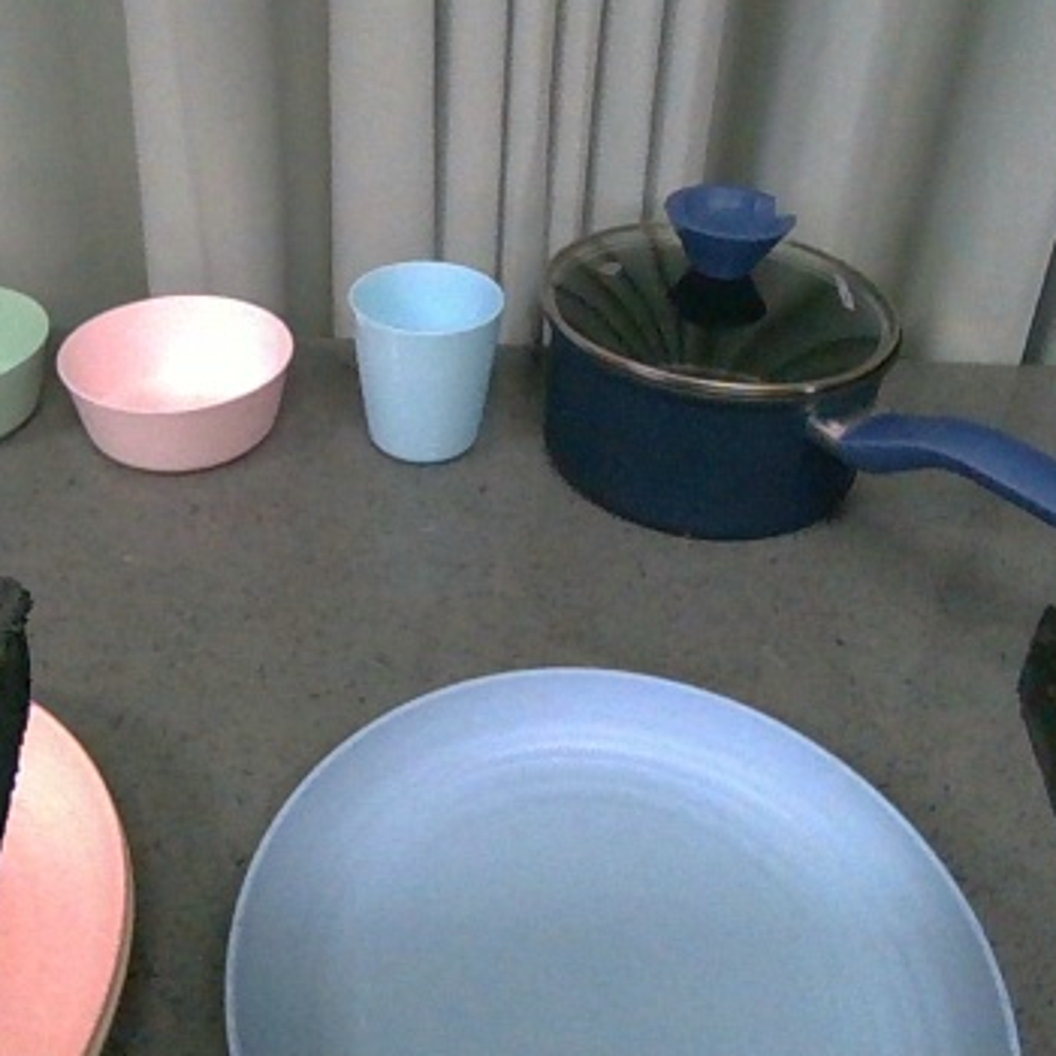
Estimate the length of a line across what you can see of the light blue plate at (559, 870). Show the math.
Physical span ~ 21.7 cm
Edge pixels: (248, 874), (948, 874)
Apparent span = 948 - 248 = 700 px
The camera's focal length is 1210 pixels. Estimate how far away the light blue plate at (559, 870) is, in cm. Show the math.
Depth = focal length * physical span / apparent span = 1210 * 21.7 / 700 = 37.5 cm
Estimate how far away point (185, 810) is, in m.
0.417
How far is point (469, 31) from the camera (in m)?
0.608
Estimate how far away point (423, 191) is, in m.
0.665
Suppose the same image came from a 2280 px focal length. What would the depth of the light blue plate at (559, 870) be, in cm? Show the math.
Depth = focal length * physical span / apparent span = 2280 * 21.7 / 700 = 70.7 cm
